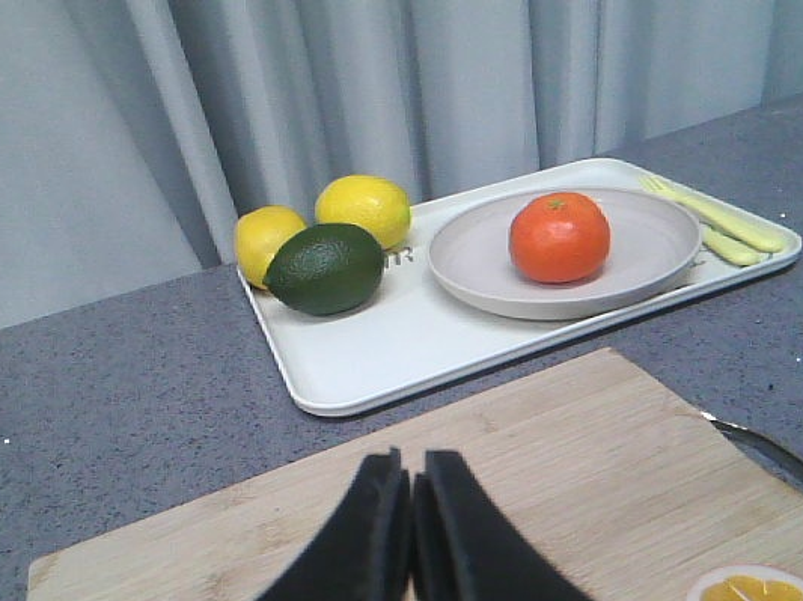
The orange located at <562, 229> doesn't move. Which way, right or left, does the tray located at <418, 339> need to travel in the image to reach it?
Options: left | right
Answer: right
If the cutting board located at <609, 470> marks the destination, how far should the plate located at <656, 237> travel left/right, up/down and forward/back as the camera sees it?
Options: 9.6 centimeters to the right, 13.8 centimeters down, 22.4 centimeters back | 9.6 centimeters to the left, 13.8 centimeters down, 22.4 centimeters back | 9.6 centimeters to the right, 13.8 centimeters up, 22.4 centimeters back | 9.6 centimeters to the left, 13.8 centimeters up, 22.4 centimeters back
Answer: 9.6 centimeters to the left, 13.8 centimeters down, 22.4 centimeters back
In the image, is the orange located at <562, 229> up or down from the cutting board located at <609, 470>?
Options: down | up
Answer: up
Toward the plate located at <656, 237>, does the tray located at <418, 339> need to move up or down in the image?
Options: up | down
Answer: up
Is the width of the orange located at <562, 229> small enough for fingers that open to 11 centimeters?
Options: Yes | No
Answer: Yes
